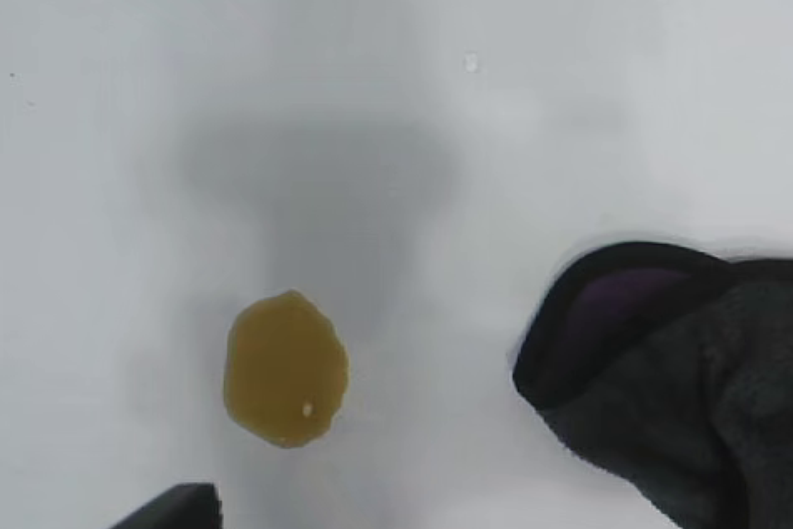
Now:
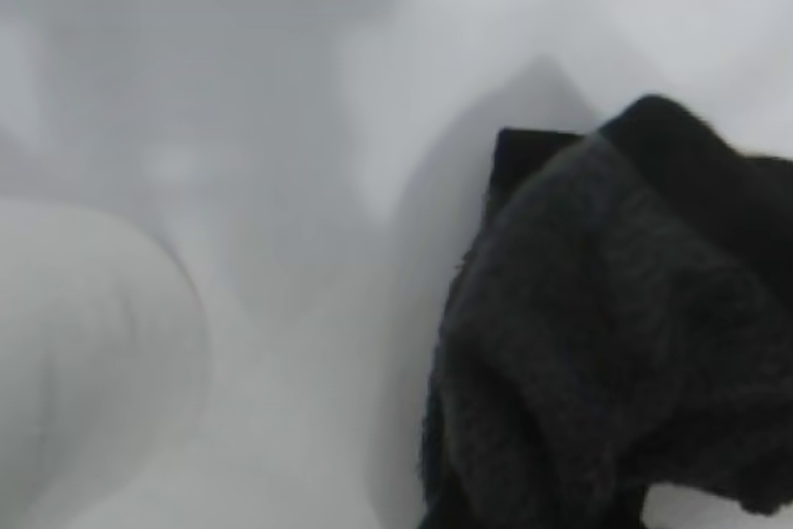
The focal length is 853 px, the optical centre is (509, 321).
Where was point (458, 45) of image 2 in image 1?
[188, 258]
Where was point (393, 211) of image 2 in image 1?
[172, 336]
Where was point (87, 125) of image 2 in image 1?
[44, 330]
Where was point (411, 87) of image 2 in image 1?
[172, 280]
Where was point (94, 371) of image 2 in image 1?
[58, 444]
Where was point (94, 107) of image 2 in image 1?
[46, 322]
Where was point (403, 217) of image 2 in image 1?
[177, 338]
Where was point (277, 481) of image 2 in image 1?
[142, 477]
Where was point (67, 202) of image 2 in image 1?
[39, 367]
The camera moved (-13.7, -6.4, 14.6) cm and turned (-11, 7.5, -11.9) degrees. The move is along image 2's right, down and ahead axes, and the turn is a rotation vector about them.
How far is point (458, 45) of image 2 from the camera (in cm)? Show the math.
Same point in image 1: (188, 258)
Lens distortion: small
Corrected for the turn = (188, 258) rotated by (11, -7.5, 11.9) degrees = (77, -5)
Disparity in x = 77 - 458 = -381 px
Pixels from centre = 77 - 509 = -432 px
Depth = (focal length * move right - pixels from centre * move ahead) / disparity = (853 * (-13.7) - (-432) * 14.6) / (-381) = (-11686.1 - (-6307.2)) / (-381) = -5378.9 / (-381) = 14.1 cm
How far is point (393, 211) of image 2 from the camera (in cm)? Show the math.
Same point in image 1: (172, 336)
Lens distortion: small
Corrected for the turn = (172, 336) rotated by (11, -7.5, 11.9) degrees = (48, 78)
Disparity in x = 48 - 393 = -345 px
Pixels from centre = 48 - 509 = -461 px
Depth = (focal length * move right - pixels from centre * move ahead) / disparity = (853 * (-13.7) - (-461) * 14.6) / (-345) = (-11686.1 - (-6730.6)) / (-345) = -4955.5 / (-345) = 14.4 cm
